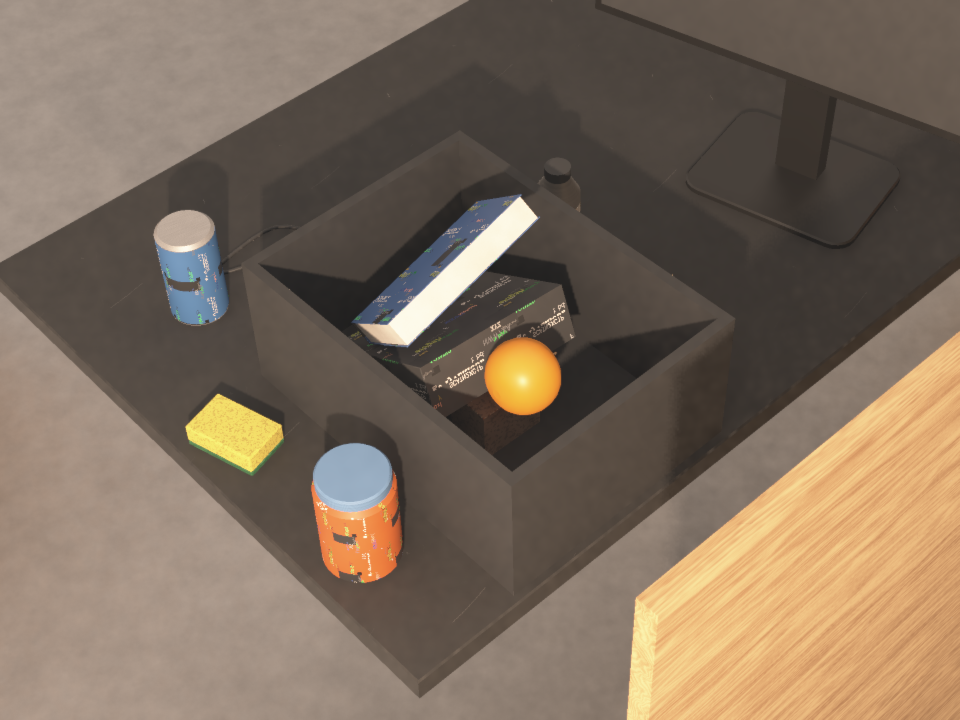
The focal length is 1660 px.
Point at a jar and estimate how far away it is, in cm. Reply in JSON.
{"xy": [357, 512], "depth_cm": 154.2}
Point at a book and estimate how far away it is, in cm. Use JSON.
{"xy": [444, 271], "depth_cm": 158.7}
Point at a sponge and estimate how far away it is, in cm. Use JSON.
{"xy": [235, 434], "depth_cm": 171.9}
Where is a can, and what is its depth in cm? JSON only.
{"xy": [192, 267], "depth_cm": 179.6}
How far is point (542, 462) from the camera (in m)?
1.501
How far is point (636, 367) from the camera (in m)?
1.779
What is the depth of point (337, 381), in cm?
166.0
